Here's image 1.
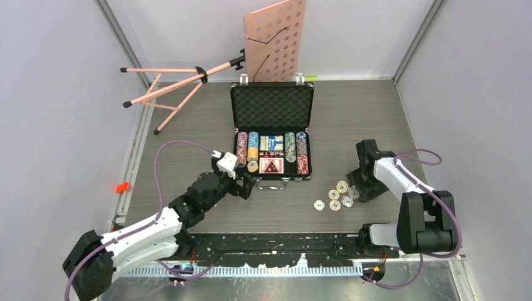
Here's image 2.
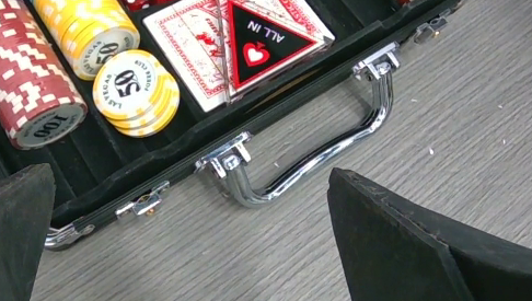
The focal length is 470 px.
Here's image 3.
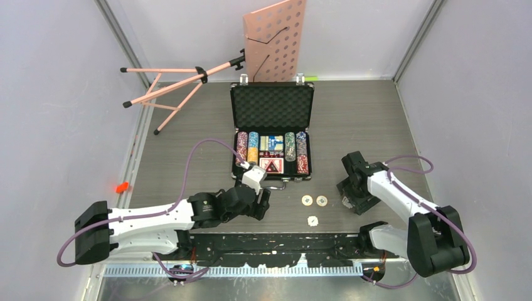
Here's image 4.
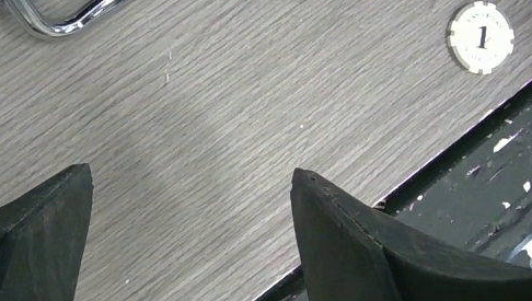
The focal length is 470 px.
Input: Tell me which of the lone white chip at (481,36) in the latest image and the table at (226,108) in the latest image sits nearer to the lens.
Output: From the camera's viewpoint, the closer of the lone white chip at (481,36) in the latest image and the table at (226,108) in the latest image is the table.
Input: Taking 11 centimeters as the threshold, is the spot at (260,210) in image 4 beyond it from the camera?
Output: Yep.
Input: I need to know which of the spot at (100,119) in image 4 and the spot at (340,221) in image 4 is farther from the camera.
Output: Measured from the camera, the farther of the spot at (100,119) in image 4 and the spot at (340,221) in image 4 is the spot at (100,119) in image 4.
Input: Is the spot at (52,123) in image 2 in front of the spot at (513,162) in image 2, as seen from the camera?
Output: Yep.
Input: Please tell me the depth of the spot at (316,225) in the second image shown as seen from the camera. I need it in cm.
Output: The z-distance from the camera to the spot at (316,225) in the second image shown is 26.5 centimeters.
